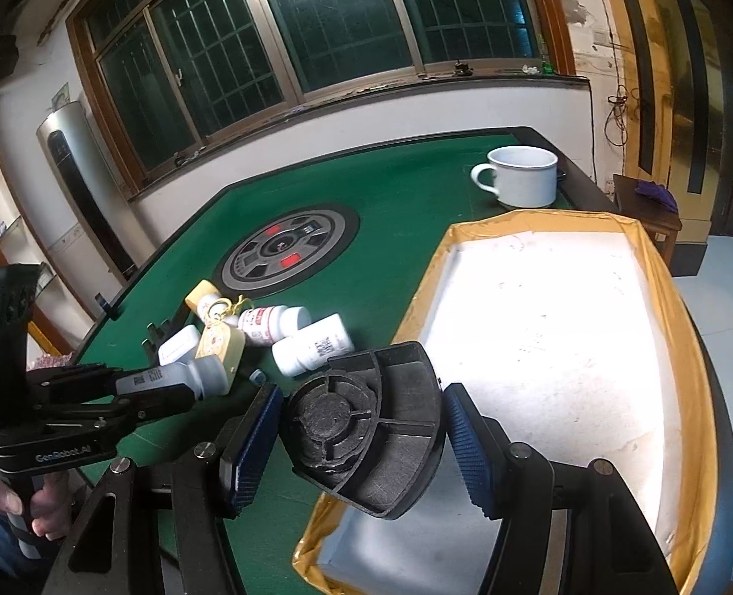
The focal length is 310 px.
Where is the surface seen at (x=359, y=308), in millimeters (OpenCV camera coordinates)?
(-6, 10, 280)

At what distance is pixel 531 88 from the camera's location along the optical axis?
966mm

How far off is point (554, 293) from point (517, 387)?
9.3 cm

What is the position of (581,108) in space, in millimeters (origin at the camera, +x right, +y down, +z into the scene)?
(986, -876, 948)

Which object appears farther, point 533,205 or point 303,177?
point 303,177

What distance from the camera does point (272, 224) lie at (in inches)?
19.38

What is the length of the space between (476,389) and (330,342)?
0.107 m

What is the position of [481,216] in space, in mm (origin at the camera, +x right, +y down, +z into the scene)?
(139, -99, 345)

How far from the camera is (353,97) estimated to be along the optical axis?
1163 millimetres

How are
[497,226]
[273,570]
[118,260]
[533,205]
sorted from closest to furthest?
[273,570] < [497,226] < [533,205] < [118,260]

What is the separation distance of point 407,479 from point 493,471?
0.034 metres

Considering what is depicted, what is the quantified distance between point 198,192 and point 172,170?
0.808ft

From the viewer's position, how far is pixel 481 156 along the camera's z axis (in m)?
0.499

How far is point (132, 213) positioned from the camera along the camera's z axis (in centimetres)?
151.1

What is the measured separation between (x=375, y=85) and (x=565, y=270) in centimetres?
134.4

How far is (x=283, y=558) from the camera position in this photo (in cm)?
13.0

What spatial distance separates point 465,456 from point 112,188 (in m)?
2.205

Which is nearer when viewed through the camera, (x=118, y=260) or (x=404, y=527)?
(x=404, y=527)

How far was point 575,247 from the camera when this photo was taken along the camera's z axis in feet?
0.740

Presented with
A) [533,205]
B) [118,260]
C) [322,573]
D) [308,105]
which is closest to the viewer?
[322,573]

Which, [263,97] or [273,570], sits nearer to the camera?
[273,570]

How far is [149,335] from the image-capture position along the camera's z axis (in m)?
0.355

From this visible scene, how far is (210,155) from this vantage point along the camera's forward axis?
140.4cm
